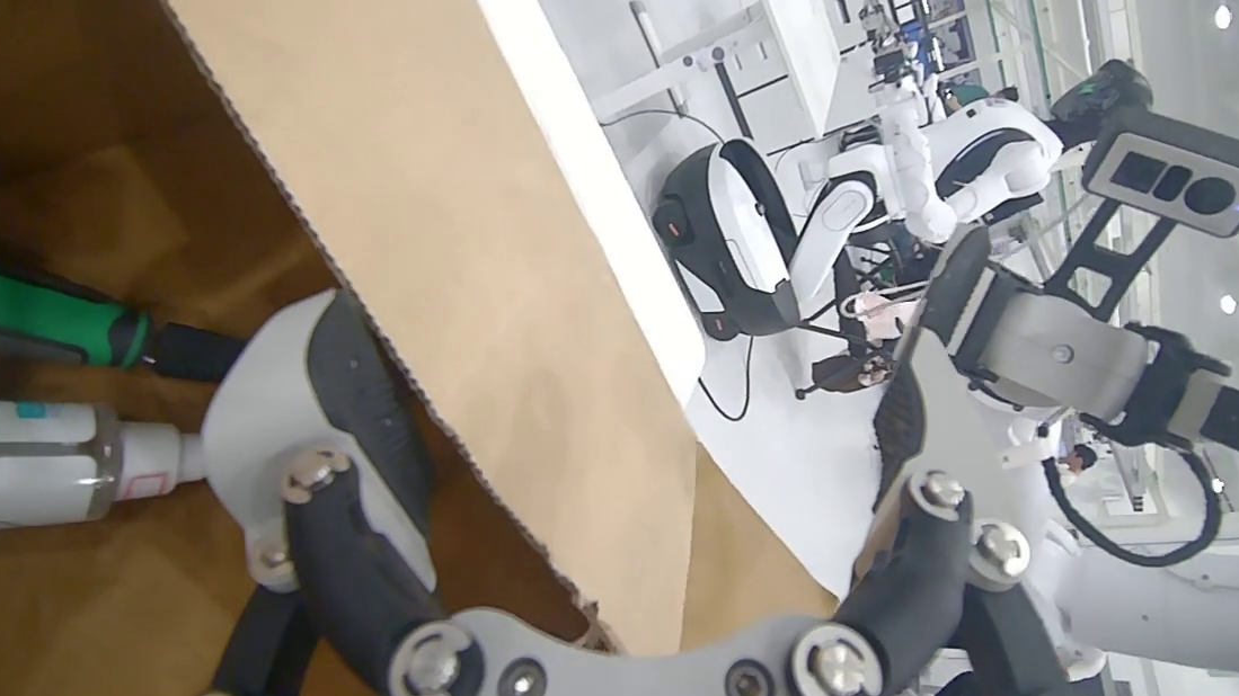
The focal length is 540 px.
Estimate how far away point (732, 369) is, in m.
2.264
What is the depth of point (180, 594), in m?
0.200
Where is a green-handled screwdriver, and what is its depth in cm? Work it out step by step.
Position in the image: (85, 332)
Opposite edges: (53, 361), (74, 286)
Size in the image = sqrt((74 - 53)^2 + (361 - 286)^2) = 78 px
Actual size ≈ 2.7 cm
Distance = focal length * actual size / size in the image = 540 * 2.7 / 78 = 18.7 cm
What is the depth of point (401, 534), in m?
0.083
